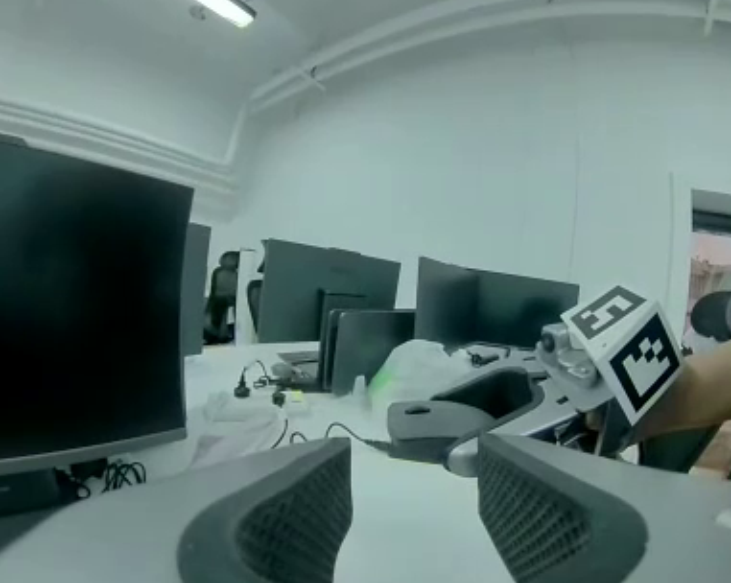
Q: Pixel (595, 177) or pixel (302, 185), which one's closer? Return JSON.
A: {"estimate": "pixel (595, 177)"}
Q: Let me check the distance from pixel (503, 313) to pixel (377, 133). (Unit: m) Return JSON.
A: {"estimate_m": 1.75}
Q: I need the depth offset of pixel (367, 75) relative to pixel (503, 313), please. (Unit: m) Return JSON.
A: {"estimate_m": 1.08}
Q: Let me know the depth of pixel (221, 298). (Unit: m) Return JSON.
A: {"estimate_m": 2.56}
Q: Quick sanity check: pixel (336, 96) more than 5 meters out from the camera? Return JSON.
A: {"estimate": false}
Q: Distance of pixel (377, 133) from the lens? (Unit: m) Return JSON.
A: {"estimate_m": 2.17}
